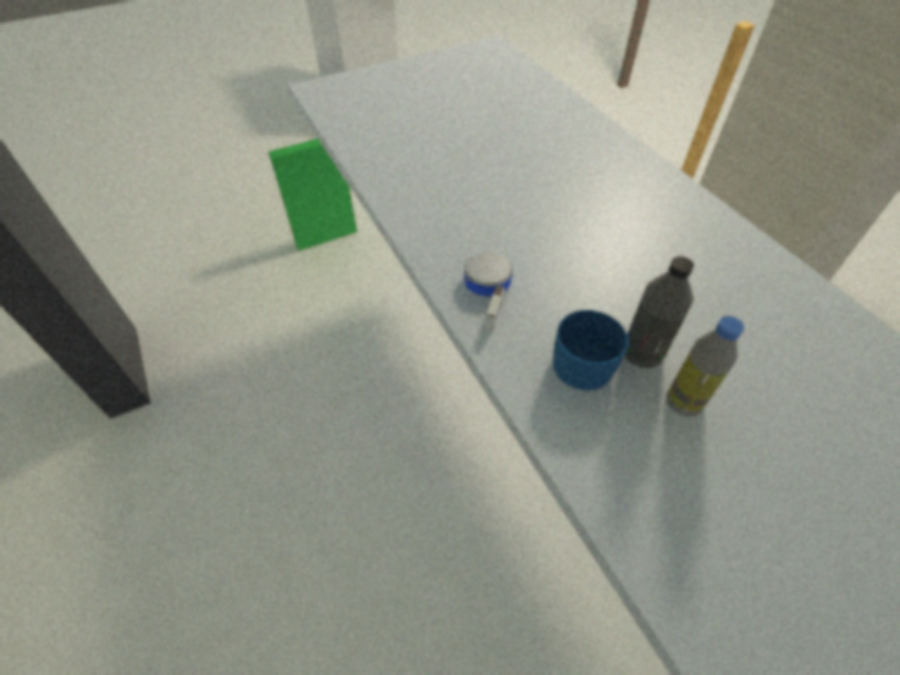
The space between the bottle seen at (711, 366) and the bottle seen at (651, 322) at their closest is 40 mm.
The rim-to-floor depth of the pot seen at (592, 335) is 67 mm.
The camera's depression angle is 51°.
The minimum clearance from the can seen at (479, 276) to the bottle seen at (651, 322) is 214 mm.
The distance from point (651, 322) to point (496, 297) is 244 mm.
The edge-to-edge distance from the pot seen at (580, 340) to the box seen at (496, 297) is 102 mm.
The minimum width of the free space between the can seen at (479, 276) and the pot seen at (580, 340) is 141 mm.
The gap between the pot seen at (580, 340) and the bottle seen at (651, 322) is 19 mm.
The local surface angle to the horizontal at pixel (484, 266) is 0°.
